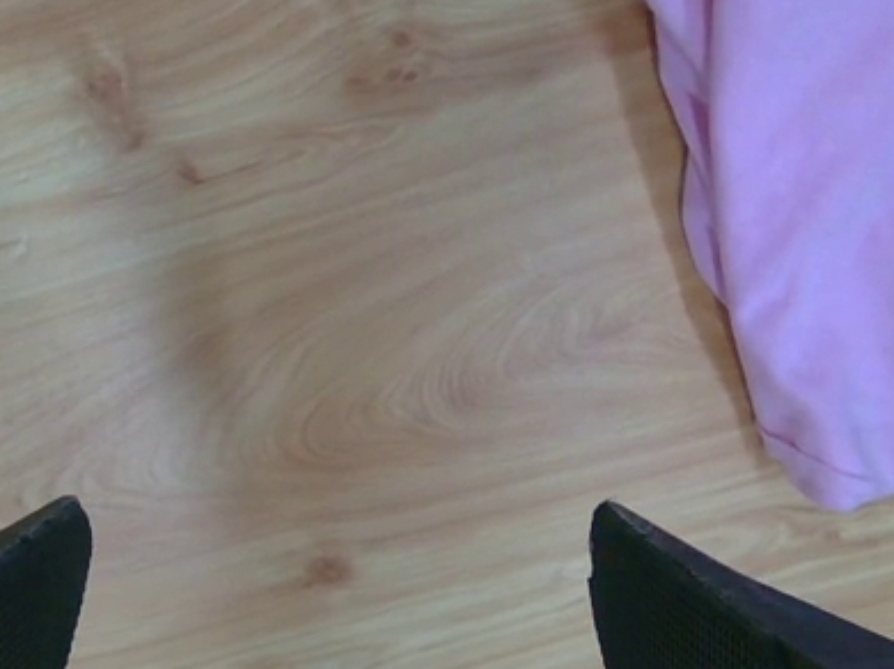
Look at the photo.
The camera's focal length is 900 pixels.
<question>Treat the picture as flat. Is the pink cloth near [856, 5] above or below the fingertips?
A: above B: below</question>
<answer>A</answer>
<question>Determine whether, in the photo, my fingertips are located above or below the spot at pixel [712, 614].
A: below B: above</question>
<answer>B</answer>
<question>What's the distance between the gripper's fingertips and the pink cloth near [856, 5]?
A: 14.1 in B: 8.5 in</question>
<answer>B</answer>
